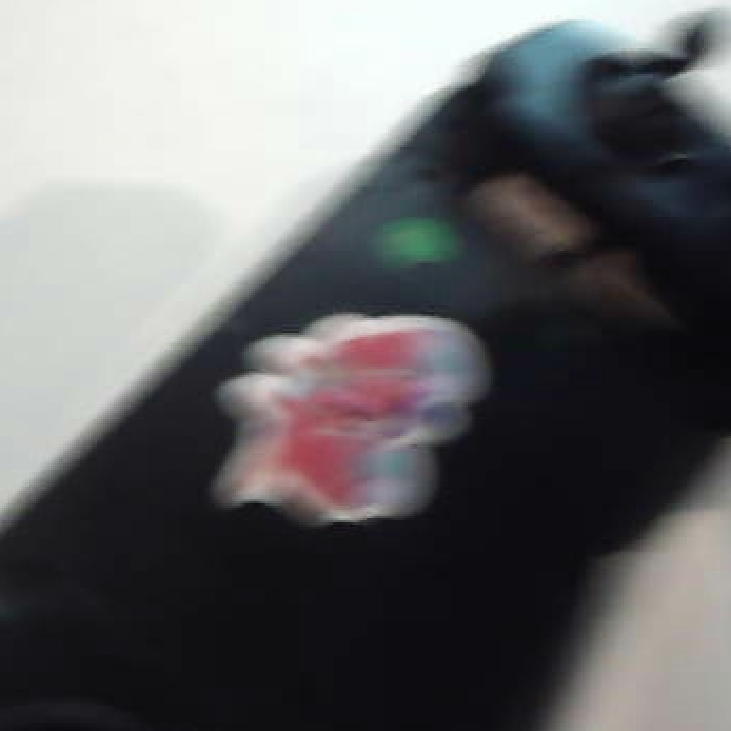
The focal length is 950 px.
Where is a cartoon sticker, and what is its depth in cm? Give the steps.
Pixel: (342, 407)
Endpoints: (236, 419), (466, 419)
Span in the image = 466 - 236 = 230 px
Physical span ~ 4.0 cm
Depth = focal length * physical span / span in the image = 950 * 4.0 / 230 = 16.5 cm
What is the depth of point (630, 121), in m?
0.188
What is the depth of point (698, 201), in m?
0.186
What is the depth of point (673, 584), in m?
0.204
